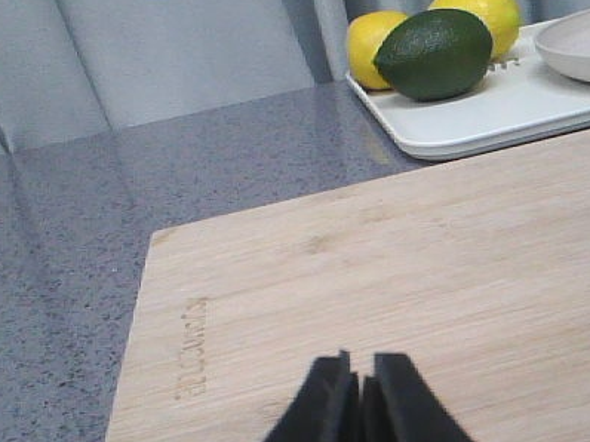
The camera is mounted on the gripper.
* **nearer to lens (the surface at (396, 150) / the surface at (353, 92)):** the surface at (396, 150)
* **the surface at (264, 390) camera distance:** 0.231 m
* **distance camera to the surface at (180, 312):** 0.292 m
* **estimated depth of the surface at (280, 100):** 0.652 m
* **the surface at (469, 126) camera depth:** 0.467 m
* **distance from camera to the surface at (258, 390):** 0.232 m
